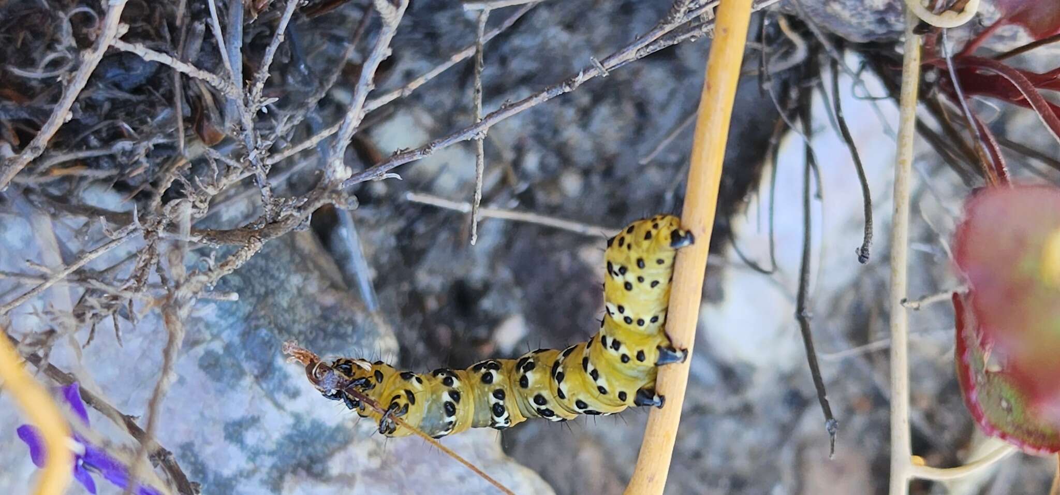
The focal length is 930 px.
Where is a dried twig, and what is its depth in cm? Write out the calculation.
Pixel: (805, 282)
Opposite edges: (808, 91), (830, 454)
Apparent size = √((830 − 808)² + (454 − 91)²) = 364 px
Physical size ≈ 3.2 cm
Distance = focal length × physical size ÷ apparent size = 930 × 3.2 ÷ 364 = 8.2 cm
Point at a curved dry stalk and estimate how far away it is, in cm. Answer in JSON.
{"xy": [961, 468], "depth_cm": 6.7}
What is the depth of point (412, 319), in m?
0.088
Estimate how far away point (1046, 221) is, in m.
0.065
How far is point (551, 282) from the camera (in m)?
0.088
